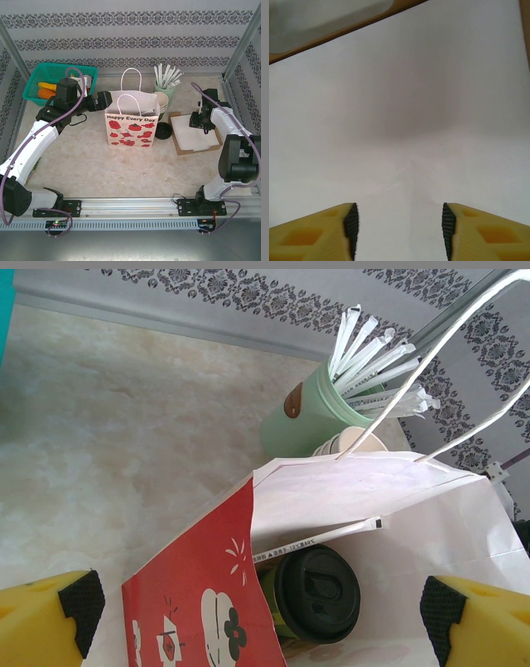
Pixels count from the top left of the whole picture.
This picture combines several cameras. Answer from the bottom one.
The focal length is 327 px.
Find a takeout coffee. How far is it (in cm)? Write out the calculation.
Position in the image: (317, 594)
Edge pixels: (297, 551), (333, 642)
Span in the image = √((333 − 297)² + (642 − 551)²) = 98 px
Actual span ≈ 8.2 cm
Depth = focal length × actual span / span in the image = 327 × 8.2 / 98 = 27.4 cm
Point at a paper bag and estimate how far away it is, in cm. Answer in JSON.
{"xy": [389, 518], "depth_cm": 30.8}
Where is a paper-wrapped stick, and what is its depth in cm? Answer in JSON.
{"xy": [319, 541], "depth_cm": 30.5}
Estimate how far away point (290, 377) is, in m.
0.60
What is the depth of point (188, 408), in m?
0.45
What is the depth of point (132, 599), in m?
0.28
